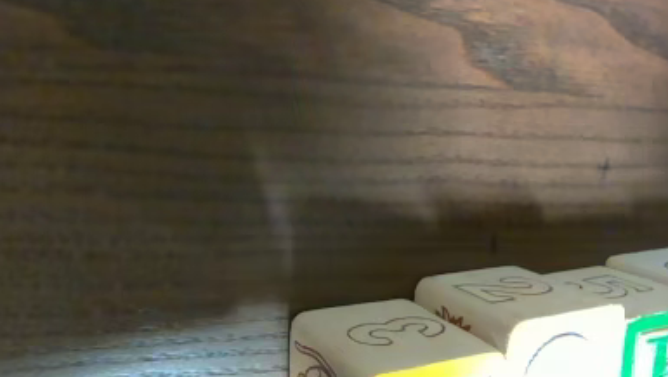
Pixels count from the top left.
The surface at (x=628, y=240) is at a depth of 6.2 inches.
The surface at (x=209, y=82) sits 4.0 inches from the camera.
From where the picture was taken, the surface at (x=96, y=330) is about 3.9 inches away.
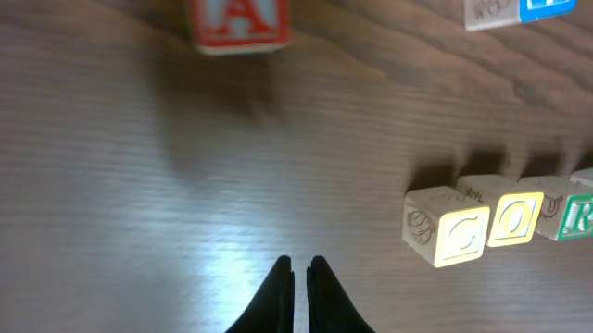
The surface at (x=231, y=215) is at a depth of 5.8 inches.
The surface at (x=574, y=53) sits 6.8 inches from the camera.
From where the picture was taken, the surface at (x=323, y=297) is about 2.7 inches away.
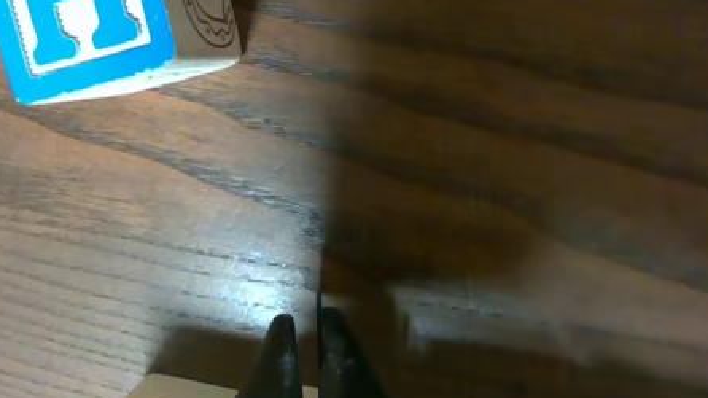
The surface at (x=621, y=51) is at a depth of 3.6 inches.
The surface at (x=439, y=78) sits 3.8 inches from the camera.
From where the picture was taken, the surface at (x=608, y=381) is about 4.2 inches away.
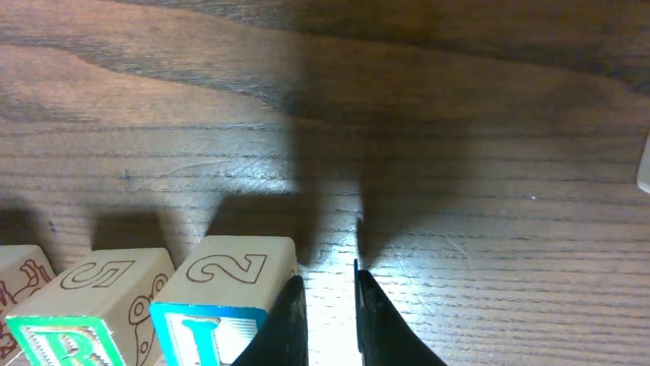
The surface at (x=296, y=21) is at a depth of 3.1 inches.
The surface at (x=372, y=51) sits 3.1 inches from the camera.
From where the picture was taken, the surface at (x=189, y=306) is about 3.0 inches away.
